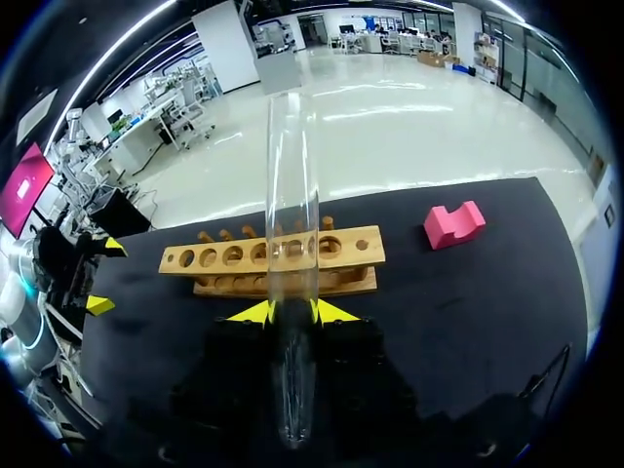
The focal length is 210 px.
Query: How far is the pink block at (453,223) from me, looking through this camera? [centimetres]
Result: 20.5 cm, roughly.
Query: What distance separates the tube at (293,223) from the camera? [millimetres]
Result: The tube at (293,223) sits about 108 mm away.
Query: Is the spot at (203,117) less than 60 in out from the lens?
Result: no
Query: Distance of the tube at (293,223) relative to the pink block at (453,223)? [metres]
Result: Somewhere around 0.218 m.
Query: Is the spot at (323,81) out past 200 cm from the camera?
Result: yes
